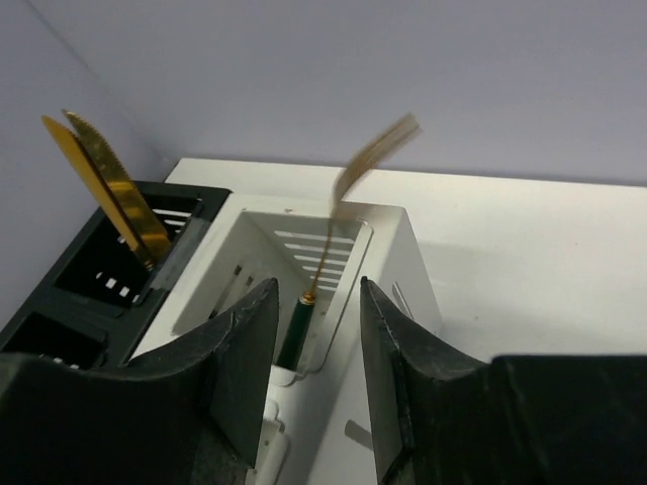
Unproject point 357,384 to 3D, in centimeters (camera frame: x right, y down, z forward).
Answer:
(1.0, 5.4, 15.0)

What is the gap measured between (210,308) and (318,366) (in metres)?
0.078

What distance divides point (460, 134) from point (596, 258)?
0.432 ft

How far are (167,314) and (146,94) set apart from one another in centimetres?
35.0

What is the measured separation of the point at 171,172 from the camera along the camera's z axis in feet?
1.779

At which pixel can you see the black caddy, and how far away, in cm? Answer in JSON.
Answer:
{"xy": [89, 271], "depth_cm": 25.1}

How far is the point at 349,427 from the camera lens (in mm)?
148

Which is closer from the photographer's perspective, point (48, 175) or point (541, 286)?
point (541, 286)

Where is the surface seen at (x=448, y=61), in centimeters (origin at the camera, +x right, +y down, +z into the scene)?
(7.9, -12.1, 26.6)

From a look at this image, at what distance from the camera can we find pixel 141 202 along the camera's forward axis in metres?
0.255

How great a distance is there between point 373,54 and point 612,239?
0.687ft

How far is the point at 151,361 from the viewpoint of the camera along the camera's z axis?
0.074 metres

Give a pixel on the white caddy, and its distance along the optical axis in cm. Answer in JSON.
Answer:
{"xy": [408, 246], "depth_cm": 18.5}

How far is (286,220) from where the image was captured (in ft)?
0.677

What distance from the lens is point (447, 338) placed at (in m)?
0.267

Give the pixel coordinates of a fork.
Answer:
(297,325)

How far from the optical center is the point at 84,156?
24.5 centimetres

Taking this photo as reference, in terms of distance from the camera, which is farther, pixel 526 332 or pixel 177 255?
pixel 526 332

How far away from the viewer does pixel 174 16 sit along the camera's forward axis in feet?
1.085

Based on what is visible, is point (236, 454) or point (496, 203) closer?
point (236, 454)
